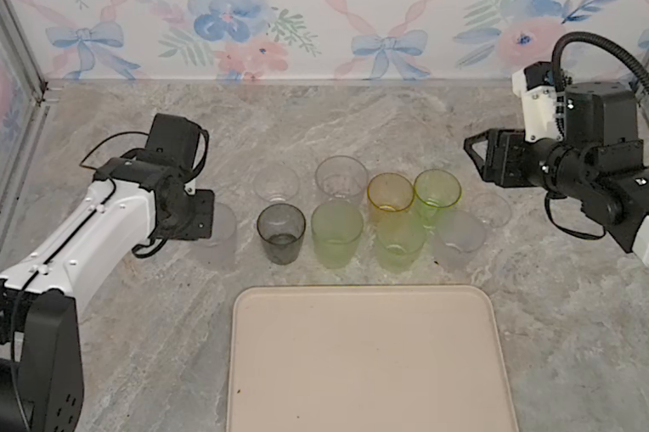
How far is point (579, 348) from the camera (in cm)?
91.4
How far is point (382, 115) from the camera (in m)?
1.204
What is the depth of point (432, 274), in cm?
99.0
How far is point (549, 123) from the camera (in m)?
0.740
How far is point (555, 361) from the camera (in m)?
0.900
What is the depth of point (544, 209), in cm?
73.6
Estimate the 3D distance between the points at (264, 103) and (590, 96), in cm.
69.8
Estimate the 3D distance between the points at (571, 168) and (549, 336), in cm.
35.9
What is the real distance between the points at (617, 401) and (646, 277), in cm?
21.9
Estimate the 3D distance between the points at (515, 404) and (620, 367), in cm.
17.0
